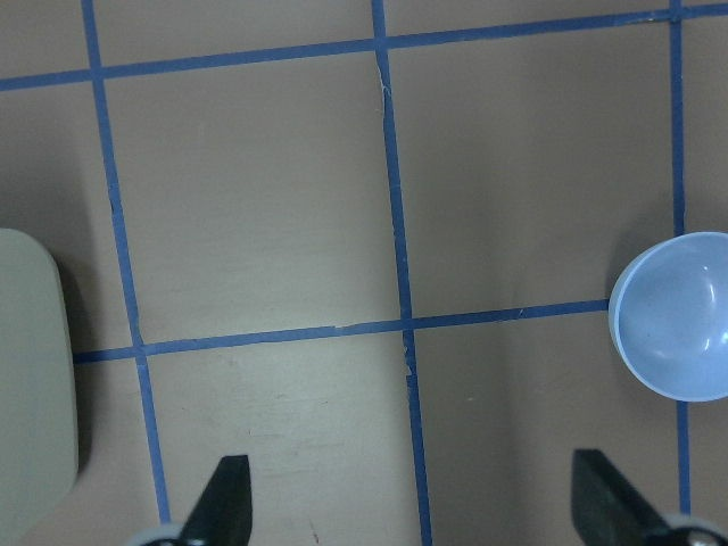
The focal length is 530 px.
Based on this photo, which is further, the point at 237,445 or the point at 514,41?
the point at 237,445

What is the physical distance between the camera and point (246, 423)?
0.48 meters

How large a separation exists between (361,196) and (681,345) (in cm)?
30.7

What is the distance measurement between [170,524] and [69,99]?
395 mm

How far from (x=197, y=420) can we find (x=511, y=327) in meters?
0.30

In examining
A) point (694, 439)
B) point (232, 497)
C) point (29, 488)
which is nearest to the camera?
point (232, 497)

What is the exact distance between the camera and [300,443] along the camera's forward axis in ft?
1.59

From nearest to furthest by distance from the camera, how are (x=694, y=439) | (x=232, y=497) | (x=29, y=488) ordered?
(x=232, y=497), (x=29, y=488), (x=694, y=439)

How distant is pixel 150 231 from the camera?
0.46 m

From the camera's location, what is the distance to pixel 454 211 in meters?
0.46

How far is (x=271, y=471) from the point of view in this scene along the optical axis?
48.9 centimetres

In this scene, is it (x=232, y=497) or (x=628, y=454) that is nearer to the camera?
(x=232, y=497)

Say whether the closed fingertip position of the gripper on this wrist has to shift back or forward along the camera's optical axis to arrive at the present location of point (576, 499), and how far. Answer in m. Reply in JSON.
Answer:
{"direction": "back", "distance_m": 0.018}

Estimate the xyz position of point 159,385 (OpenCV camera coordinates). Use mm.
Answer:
(-188, 100, 480)

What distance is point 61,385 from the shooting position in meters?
0.46

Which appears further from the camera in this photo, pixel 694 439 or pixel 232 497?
pixel 694 439

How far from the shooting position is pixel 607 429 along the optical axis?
481mm

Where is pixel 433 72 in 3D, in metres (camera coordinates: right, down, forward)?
(0.056, -0.171, 0.445)

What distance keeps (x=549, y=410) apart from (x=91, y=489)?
431 mm

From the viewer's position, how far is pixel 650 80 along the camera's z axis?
0.44m

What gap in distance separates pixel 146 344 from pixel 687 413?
0.49 metres

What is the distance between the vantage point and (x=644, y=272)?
45.3 cm

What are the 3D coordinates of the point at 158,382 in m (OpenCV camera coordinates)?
(-0.189, 0.098, 0.479)

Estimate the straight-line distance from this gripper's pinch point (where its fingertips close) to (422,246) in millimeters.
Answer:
316

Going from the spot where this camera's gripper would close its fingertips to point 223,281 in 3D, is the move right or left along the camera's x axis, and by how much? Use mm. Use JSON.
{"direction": "left", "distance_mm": 140}

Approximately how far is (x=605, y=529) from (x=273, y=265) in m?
0.38

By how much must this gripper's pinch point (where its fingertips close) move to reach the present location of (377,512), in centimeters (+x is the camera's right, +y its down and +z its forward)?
(-0.3, 16.4, 33.2)
